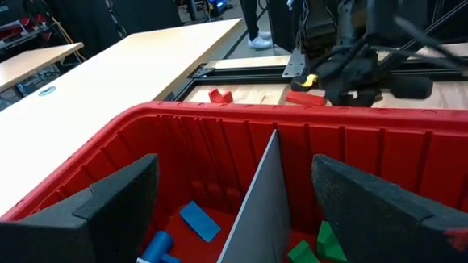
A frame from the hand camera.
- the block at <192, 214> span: 6.5 centimetres
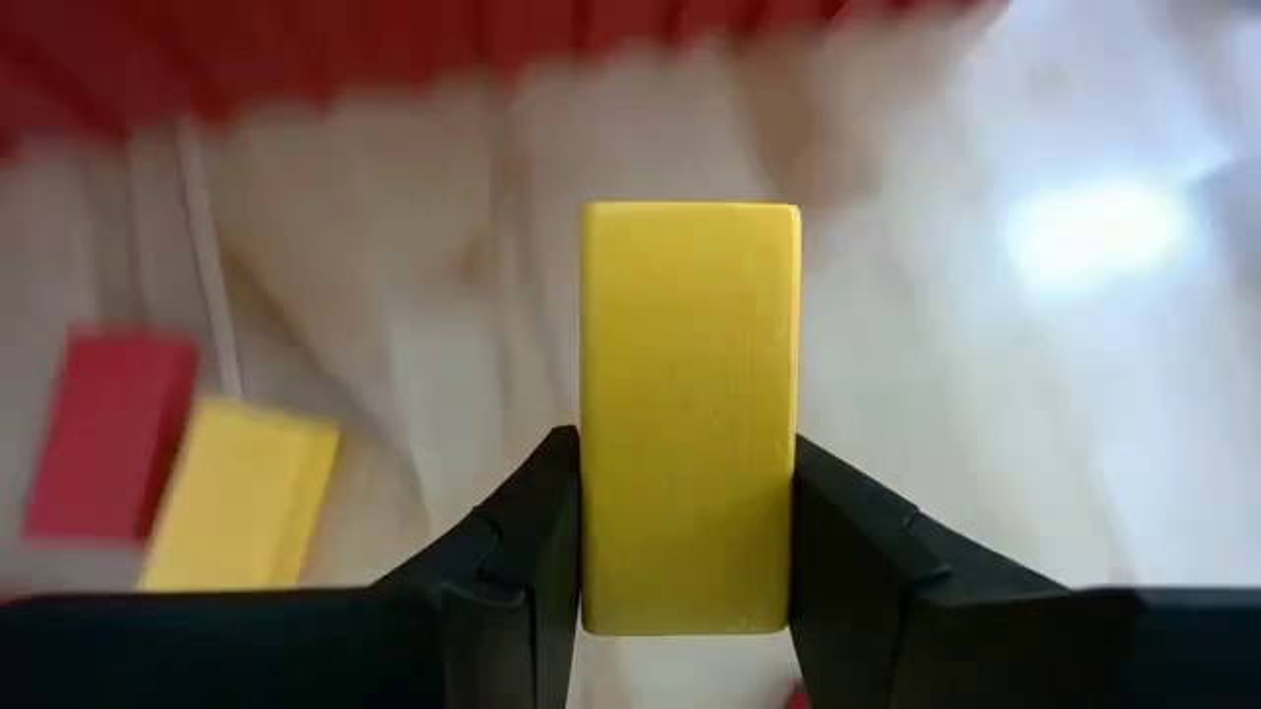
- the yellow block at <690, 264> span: 5.9 centimetres
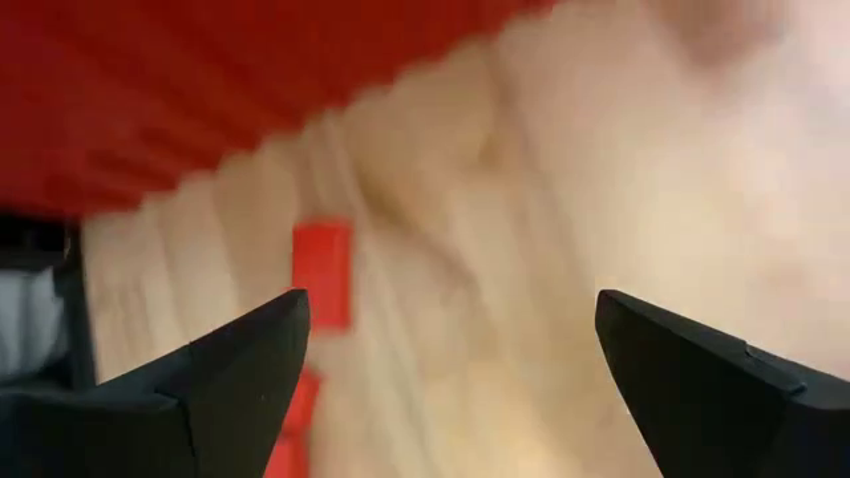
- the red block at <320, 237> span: 5.9 centimetres
